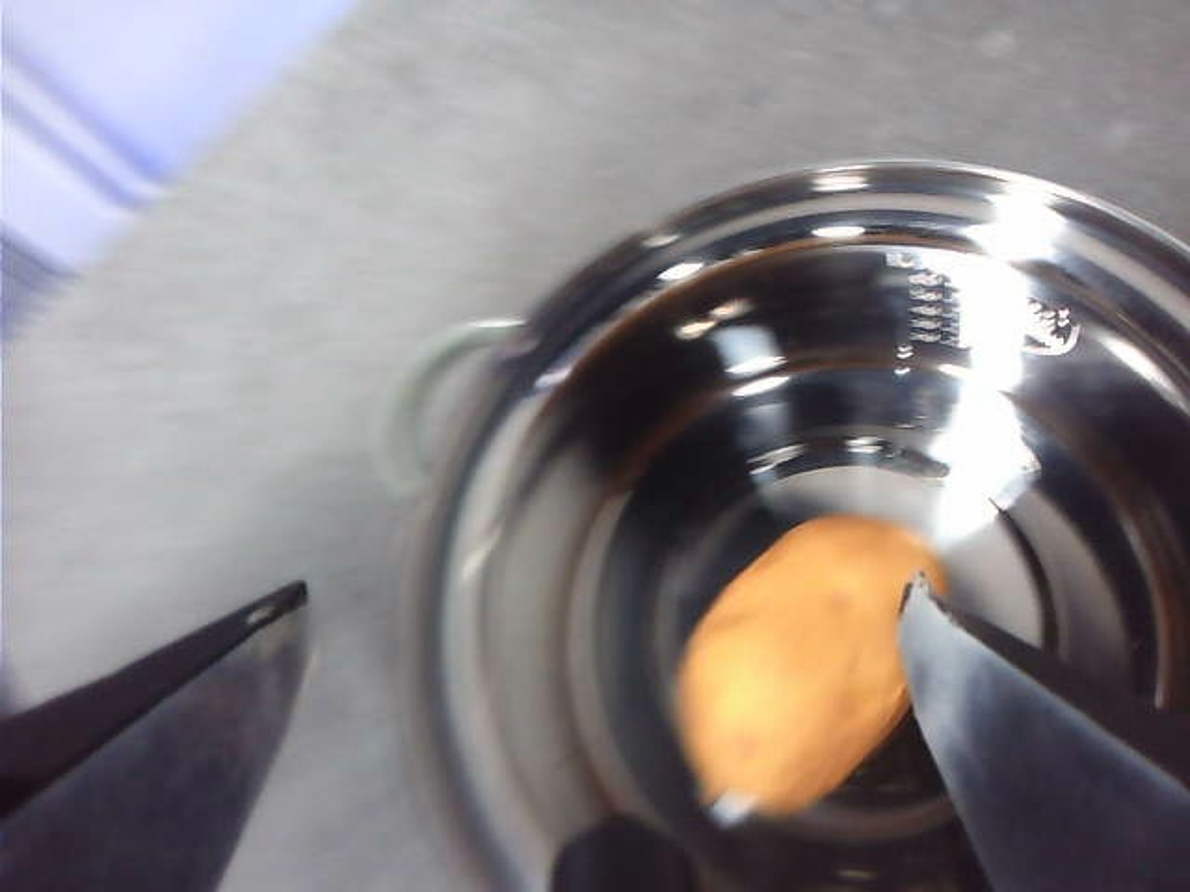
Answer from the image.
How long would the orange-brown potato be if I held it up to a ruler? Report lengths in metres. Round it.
About 0.09 m.

